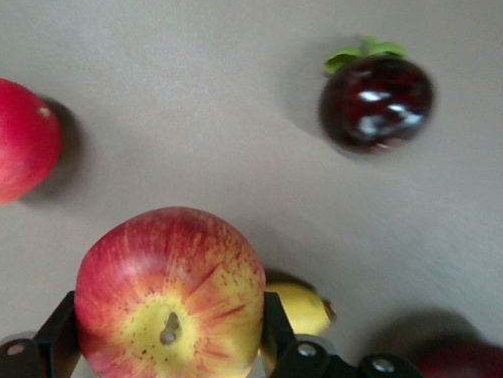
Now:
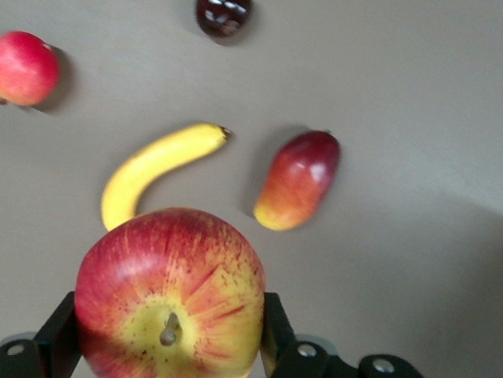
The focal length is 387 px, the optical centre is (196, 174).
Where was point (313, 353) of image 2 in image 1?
on the gripper
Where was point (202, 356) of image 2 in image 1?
moved
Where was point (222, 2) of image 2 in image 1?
[383, 100]
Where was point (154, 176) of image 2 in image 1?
hidden
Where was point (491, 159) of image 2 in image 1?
out of view
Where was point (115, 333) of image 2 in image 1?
moved
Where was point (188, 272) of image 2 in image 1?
moved
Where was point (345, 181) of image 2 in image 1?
out of view
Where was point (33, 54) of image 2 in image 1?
[19, 128]
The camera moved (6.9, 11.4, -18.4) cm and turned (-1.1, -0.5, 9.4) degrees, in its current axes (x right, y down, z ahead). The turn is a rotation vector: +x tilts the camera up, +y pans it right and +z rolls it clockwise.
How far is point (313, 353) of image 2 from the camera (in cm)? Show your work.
In image 1: it moves with the camera, so can't triangulate
Depth by eye ≈ 10.9 cm
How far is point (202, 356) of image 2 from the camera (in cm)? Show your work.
In image 1: it moved, so can't triangulate
Depth by eye ≈ 12.7 cm
